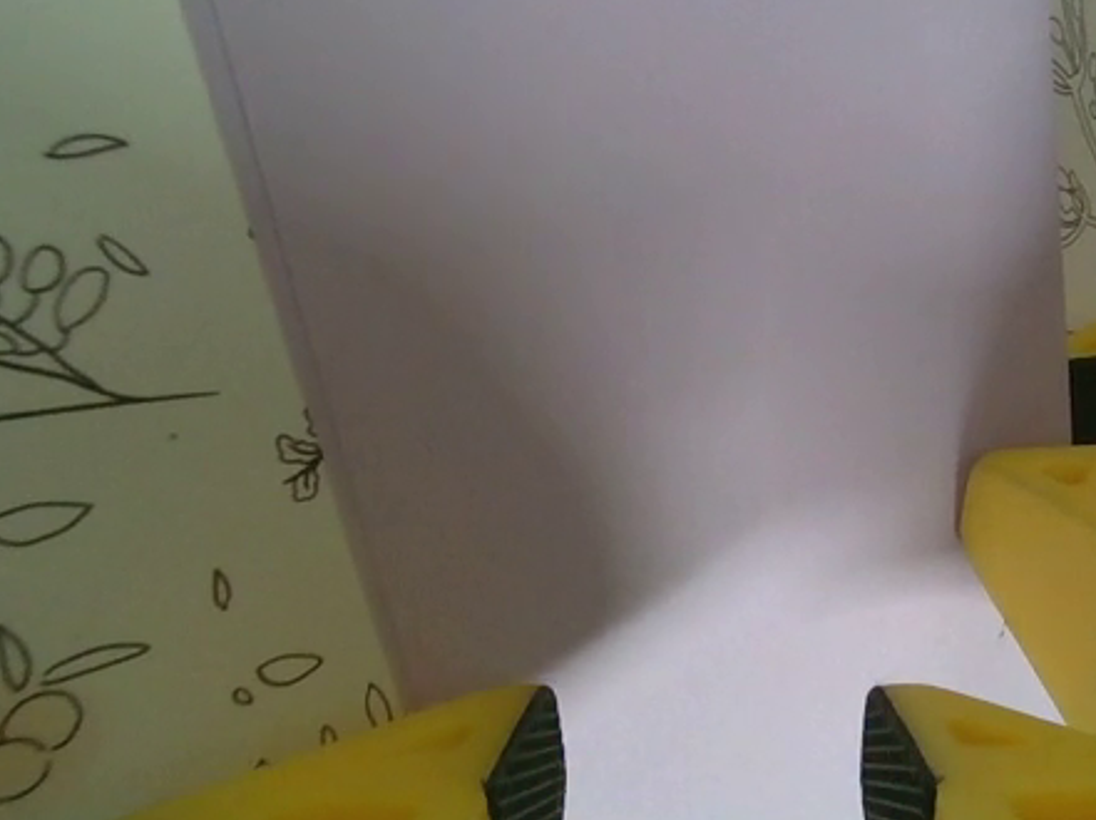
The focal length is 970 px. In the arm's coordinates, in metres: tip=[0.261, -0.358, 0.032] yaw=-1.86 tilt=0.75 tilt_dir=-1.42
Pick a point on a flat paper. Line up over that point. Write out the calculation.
Flat paper: pixel (637, 224)
Going straight down, the gripper lands at: (617, 672)
Error right in the picture ≈ 0.003 m
Error up in the picture ≈ 0.048 m
Picture right, in the arm's axes = (cos(yaw), sin(yaw)) = (cos(-1.86), sin(-1.86)) = (-0.285, -0.958)
Picture up, in the arm's axes = (-sin(yaw), cos(yaw)) = (0.958, -0.285)
Move = error right * picture right + error up * picture up = 0.003 * (-0.285, -0.958) + 0.048 * (0.958, -0.285) = (0.045, -0.017) m
Goal = tip + move = (0.261, -0.358) + (0.045, -0.017) = (0.306, -0.375) m
Distance to move = sqrt(0.045^2 + (-0.017)^2) = 0.048 m
Lined up already (within 0.02 m)? 0.048 >= 0.02, so no
